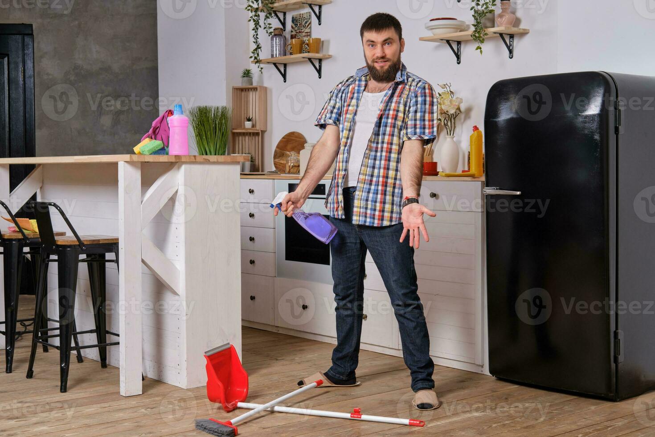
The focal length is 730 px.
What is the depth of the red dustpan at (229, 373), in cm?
306.2
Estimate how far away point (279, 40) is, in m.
5.203
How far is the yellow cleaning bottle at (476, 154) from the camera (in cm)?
382.2
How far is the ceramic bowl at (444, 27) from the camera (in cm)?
402.0
